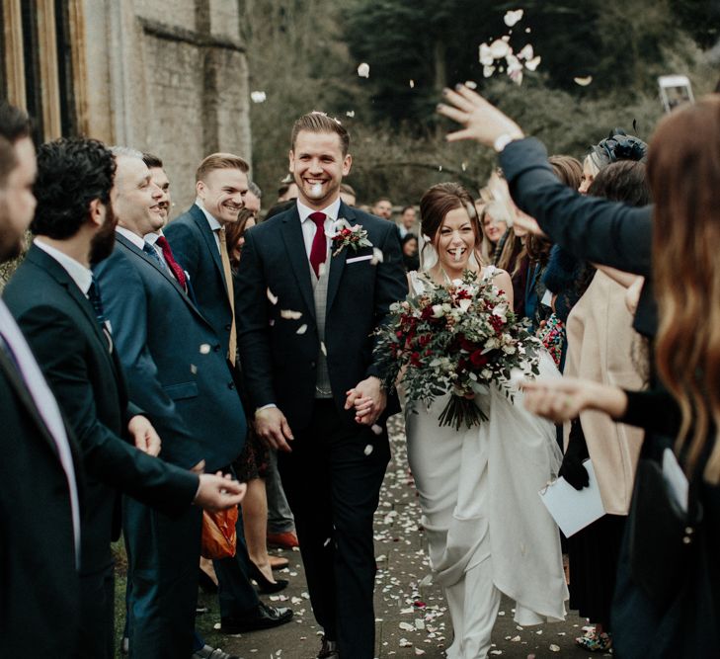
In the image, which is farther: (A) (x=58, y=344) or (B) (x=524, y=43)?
(B) (x=524, y=43)

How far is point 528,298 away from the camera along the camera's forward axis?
21.9 feet

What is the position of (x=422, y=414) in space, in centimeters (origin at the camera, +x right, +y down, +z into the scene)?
(32, 44, 505)

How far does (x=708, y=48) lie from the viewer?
73.7 feet

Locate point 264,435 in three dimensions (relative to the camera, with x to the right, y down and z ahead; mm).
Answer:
(-461, 508, 4648)

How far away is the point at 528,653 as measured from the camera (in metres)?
5.05

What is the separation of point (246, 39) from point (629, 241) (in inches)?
1249

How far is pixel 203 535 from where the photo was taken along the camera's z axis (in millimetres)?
4703

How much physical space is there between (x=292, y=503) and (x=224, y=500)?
1.76 metres

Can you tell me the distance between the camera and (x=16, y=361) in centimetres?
259

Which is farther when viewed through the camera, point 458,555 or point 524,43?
point 524,43

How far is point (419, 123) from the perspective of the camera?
3111 centimetres

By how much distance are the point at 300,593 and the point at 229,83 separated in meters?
12.4

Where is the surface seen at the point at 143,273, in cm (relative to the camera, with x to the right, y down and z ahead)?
(-93, -24, 414)

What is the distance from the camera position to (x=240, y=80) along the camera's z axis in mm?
17062

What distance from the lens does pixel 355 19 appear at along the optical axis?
31.0 m

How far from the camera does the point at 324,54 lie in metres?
33.7

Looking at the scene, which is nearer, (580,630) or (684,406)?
(684,406)

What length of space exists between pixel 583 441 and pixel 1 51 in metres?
10.8

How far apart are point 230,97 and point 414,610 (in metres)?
12.8

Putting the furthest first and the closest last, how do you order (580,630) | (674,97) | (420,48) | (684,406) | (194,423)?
(420,48) > (674,97) > (580,630) > (194,423) > (684,406)

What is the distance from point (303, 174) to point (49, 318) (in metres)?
2.14

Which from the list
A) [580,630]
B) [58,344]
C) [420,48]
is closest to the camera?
[58,344]
